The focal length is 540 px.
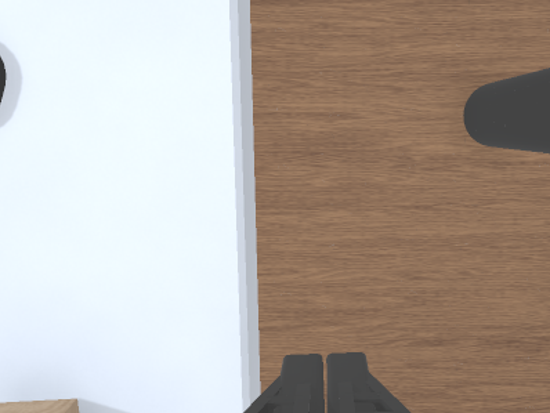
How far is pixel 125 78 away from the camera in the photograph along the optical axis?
150 millimetres

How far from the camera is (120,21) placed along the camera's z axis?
0.148 metres

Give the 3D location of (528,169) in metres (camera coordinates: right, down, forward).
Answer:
(0.366, -0.054, 0.739)

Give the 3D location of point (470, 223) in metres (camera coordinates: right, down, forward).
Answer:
(0.287, 0.024, 0.758)

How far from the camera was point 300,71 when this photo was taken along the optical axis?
0.749 meters

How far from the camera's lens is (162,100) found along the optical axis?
150 millimetres

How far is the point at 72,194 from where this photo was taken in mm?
157

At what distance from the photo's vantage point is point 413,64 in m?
0.733

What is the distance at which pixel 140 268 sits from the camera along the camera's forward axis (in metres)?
0.158

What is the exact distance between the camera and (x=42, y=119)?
15.4 centimetres

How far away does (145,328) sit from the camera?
161mm
